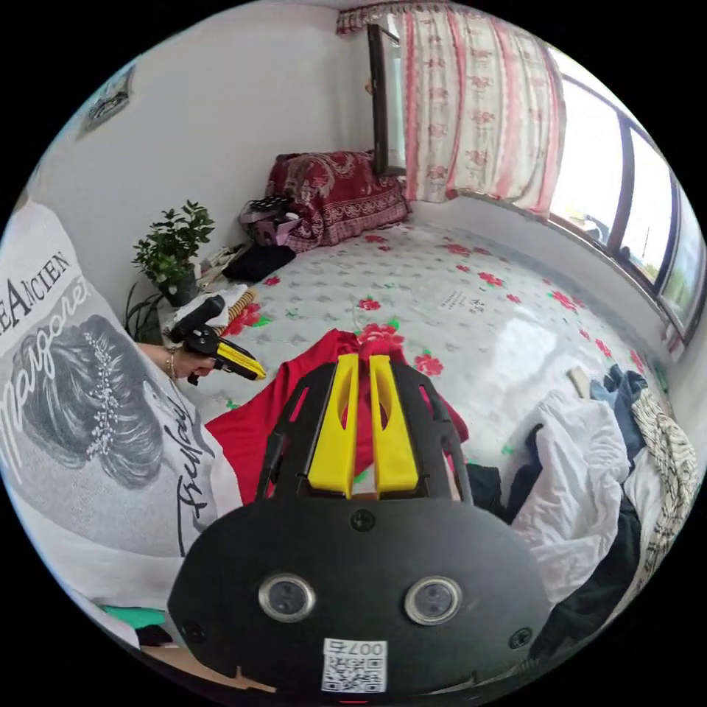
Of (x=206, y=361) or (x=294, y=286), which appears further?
(x=294, y=286)

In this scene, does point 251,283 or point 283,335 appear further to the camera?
point 251,283

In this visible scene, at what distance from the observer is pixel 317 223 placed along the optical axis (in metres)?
1.00

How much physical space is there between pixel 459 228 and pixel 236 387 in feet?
5.71

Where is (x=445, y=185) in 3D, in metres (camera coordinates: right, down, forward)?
(0.633, -1.217, 1.041)

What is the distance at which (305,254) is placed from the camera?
102.6 centimetres

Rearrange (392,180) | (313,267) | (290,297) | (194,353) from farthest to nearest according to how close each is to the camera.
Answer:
(392,180), (313,267), (290,297), (194,353)

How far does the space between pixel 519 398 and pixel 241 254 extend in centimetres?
145.2

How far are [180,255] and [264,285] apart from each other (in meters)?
0.43

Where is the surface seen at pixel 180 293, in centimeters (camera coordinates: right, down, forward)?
(-75.4, -29.5, 68.6)

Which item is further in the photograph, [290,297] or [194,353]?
[290,297]

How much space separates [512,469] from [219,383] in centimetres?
74.4

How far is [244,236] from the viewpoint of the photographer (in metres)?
1.14

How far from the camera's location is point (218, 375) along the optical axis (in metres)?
0.51

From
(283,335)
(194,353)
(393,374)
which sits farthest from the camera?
(283,335)

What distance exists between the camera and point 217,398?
0.46 metres

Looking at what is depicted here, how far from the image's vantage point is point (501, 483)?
31.5 centimetres

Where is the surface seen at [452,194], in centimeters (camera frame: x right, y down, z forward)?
(68.8, -116.3, 106.4)

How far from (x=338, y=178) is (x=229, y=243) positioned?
809mm

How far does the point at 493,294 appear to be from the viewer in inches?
30.17

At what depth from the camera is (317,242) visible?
3.541 feet

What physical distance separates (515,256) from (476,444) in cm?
143.6

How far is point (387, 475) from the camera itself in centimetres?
6.0
